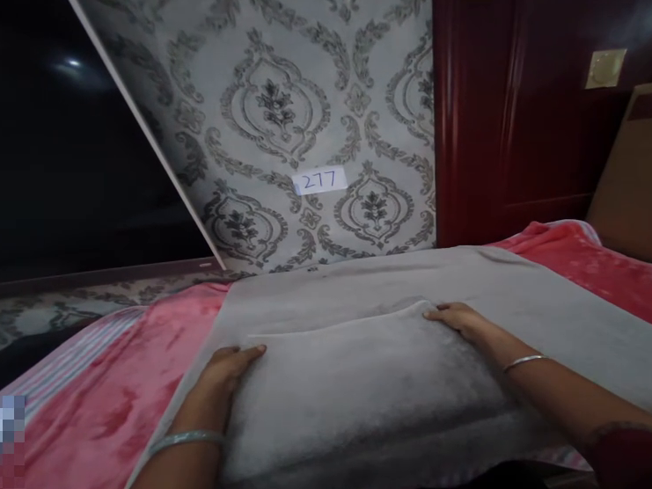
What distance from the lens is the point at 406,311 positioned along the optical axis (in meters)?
0.510

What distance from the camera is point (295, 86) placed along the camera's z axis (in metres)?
0.634

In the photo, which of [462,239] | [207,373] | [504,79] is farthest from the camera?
[462,239]

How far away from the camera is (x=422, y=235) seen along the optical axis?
2.704ft

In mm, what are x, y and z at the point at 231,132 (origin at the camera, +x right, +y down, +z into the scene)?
(-194, -309, 668)

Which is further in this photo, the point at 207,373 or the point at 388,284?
the point at 388,284

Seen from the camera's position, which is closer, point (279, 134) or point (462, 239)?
point (279, 134)

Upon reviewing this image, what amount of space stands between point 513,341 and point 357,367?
0.221 meters

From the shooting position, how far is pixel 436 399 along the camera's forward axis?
32.4 cm

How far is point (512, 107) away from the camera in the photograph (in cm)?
64.8

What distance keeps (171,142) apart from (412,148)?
1.765 ft

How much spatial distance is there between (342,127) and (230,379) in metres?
0.673

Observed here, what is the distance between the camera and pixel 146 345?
62.6cm

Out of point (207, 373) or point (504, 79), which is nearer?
point (207, 373)

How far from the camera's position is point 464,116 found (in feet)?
2.132

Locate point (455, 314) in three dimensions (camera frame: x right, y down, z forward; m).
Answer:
(0.202, 0.142, 0.405)

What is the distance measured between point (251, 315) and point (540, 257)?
741 mm

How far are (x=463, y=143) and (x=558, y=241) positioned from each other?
1.482 ft

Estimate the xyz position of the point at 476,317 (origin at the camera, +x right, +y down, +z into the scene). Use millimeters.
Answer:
(226, 142, 387)

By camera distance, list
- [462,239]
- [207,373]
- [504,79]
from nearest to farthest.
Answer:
[207,373] < [504,79] < [462,239]

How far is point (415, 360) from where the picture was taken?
39.1 cm

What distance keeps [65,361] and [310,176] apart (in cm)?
75.3

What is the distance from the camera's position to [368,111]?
0.659 meters
